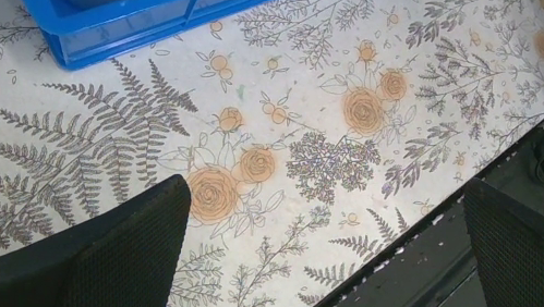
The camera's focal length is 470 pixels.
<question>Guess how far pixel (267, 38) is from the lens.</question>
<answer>Depth: 0.377 meters.</answer>
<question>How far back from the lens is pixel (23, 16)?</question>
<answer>It's 0.323 meters away.</answer>
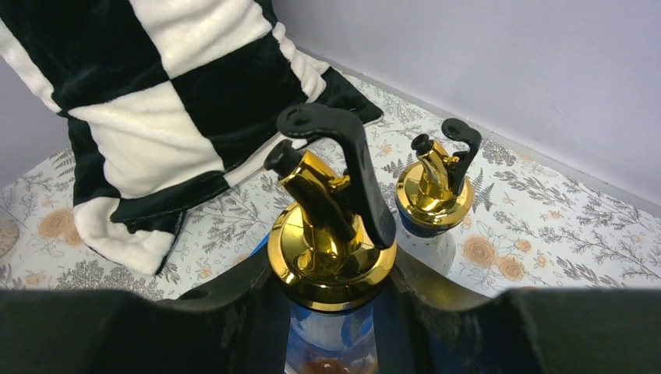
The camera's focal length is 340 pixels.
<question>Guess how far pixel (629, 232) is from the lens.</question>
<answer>Depth: 0.429 meters.</answer>
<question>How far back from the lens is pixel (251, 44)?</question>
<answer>It's 0.420 meters away.</answer>
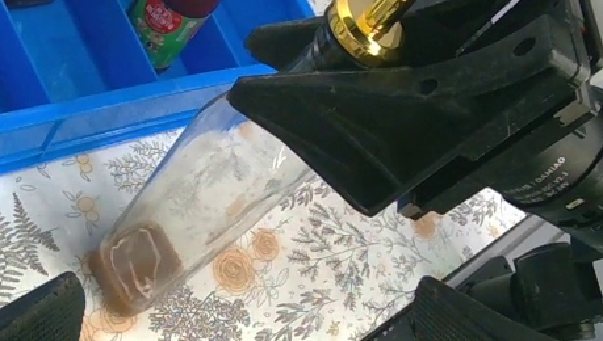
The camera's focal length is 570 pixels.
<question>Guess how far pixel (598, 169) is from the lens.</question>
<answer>Depth: 0.228 meters.</answer>
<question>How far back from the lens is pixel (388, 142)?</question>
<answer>It's 0.221 meters away.</answer>
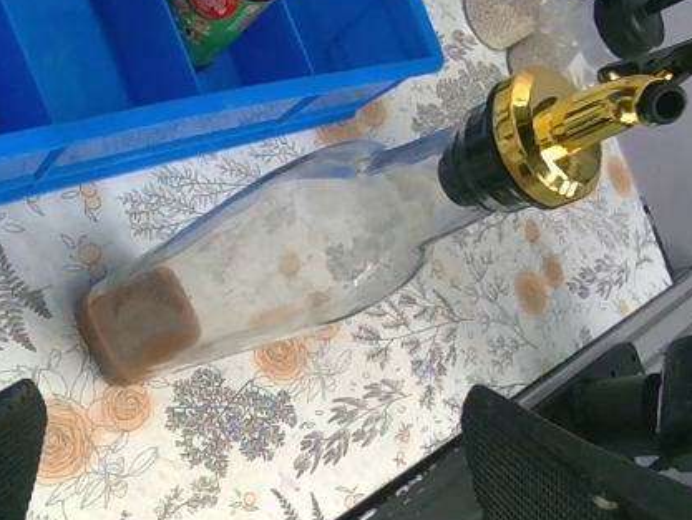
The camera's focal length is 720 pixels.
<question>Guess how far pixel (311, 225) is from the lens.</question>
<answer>Depth: 0.223 meters.</answer>
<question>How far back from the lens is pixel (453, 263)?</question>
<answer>It's 0.554 meters away.</answer>
